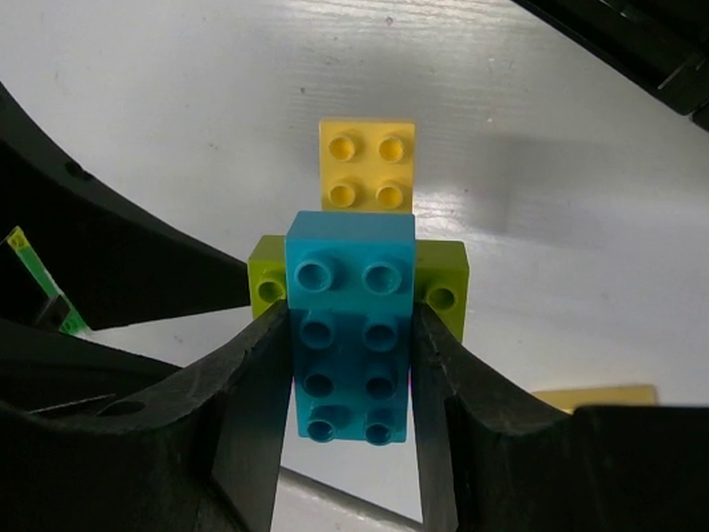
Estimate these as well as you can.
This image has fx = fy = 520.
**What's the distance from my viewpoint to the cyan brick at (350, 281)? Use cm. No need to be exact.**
Approximately 13 cm.

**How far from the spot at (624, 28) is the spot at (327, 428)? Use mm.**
It's about 179 mm.

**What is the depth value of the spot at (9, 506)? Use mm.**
Around 39 mm.

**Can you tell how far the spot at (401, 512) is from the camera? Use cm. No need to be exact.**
About 37 cm from the camera.

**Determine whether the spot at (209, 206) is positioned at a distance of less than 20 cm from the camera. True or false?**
False

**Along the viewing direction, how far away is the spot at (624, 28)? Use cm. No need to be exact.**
19 cm.

